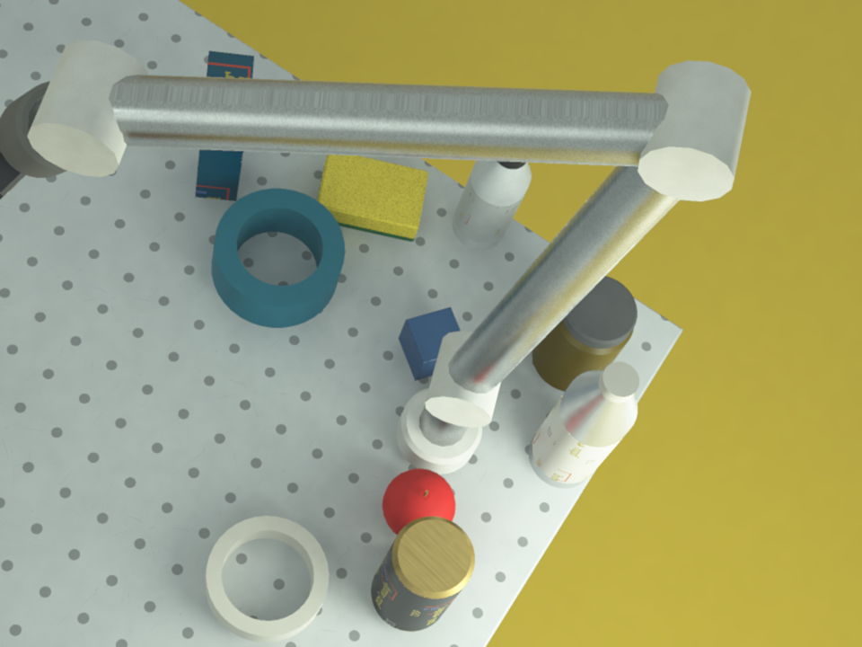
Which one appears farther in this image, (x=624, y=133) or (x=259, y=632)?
(x=259, y=632)

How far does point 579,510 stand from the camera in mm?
2140

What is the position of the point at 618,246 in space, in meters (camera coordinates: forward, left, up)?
(1.020, -0.118, 0.048)

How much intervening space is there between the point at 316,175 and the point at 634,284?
872 millimetres

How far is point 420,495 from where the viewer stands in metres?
1.348

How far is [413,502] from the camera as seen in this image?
1.346 metres

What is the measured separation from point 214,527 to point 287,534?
0.065 meters

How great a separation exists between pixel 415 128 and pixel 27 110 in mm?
257

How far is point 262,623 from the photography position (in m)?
1.317

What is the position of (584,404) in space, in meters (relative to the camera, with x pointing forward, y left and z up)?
(1.306, -0.123, -0.065)

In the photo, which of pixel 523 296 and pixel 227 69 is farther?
pixel 227 69

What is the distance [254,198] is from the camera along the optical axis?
4.727 feet

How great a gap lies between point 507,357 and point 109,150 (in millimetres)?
386

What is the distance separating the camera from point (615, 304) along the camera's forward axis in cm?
138.5

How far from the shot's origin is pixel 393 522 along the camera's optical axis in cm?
135.6

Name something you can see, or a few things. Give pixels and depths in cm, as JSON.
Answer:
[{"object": "jar", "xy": [587, 335], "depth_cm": 136.9}, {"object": "can", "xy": [422, 573], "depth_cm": 125.5}]

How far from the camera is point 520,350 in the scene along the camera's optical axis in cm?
118.8

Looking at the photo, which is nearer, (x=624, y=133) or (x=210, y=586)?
(x=624, y=133)
